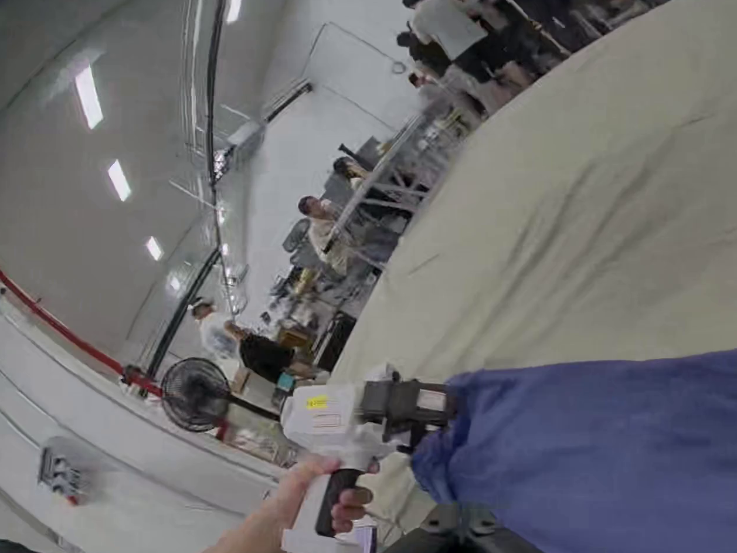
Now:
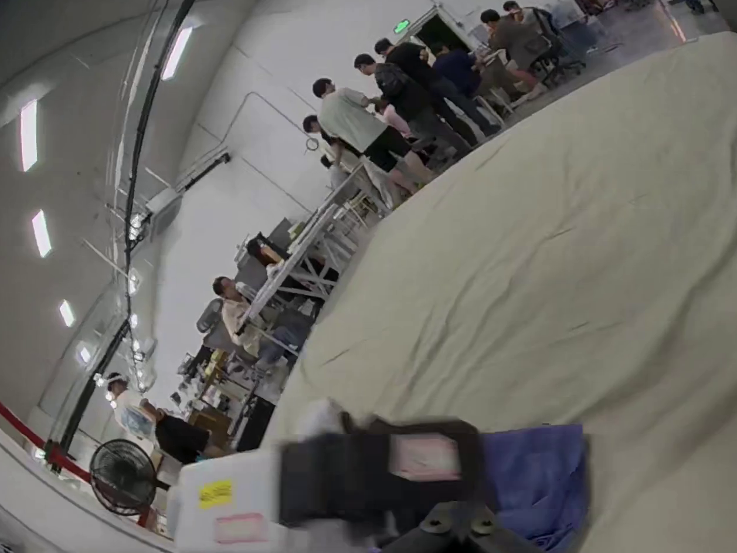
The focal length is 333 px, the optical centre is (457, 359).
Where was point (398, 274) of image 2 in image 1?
[495, 174]
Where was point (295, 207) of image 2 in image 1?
[384, 130]
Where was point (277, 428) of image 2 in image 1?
[355, 343]
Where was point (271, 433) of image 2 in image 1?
[348, 349]
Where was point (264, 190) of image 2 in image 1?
[351, 115]
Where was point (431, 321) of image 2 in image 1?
[536, 219]
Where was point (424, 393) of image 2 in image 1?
[525, 303]
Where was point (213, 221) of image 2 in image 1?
[300, 149]
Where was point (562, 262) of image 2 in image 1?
[711, 150]
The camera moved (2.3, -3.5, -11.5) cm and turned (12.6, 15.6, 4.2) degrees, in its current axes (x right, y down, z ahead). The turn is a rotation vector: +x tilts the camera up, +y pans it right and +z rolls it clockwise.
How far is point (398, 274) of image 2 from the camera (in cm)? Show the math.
In image 1: (495, 174)
Lens distortion: too large to triangulate
Depth by eye ≈ 93.4 cm
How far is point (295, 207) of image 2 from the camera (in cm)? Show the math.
In image 1: (384, 130)
Lens distortion: too large to triangulate
Depth by eye ≈ 796.6 cm
